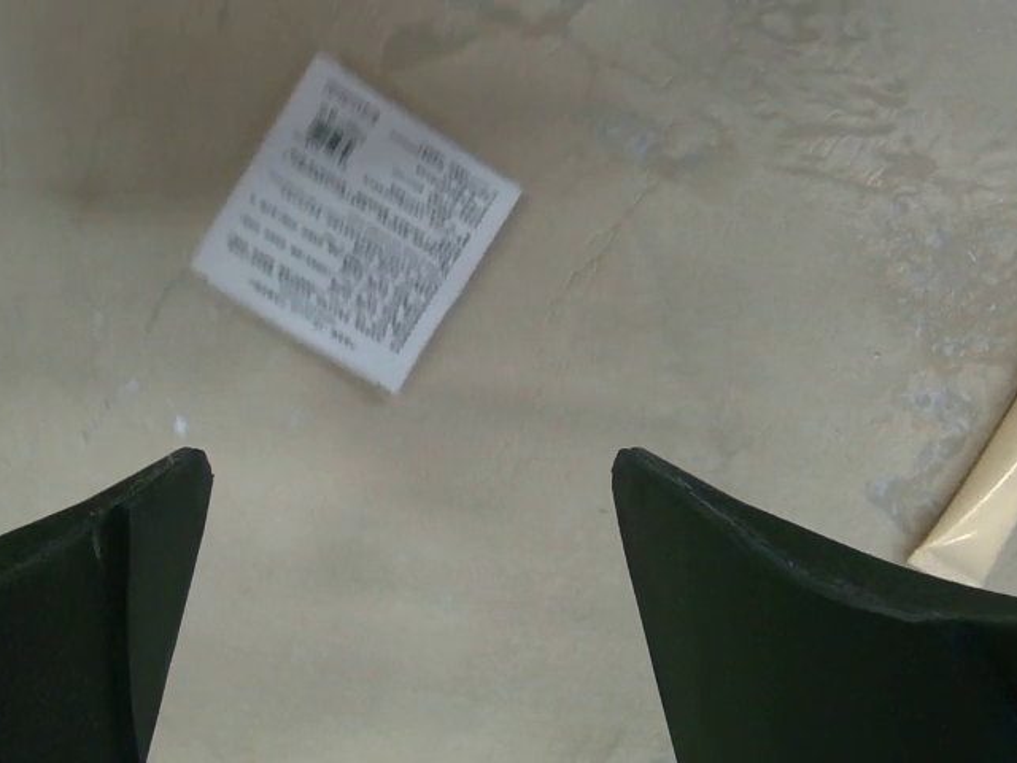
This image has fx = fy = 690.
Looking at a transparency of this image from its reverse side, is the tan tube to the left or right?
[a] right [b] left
[b] left
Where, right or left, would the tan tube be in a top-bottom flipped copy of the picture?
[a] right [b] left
[a] right
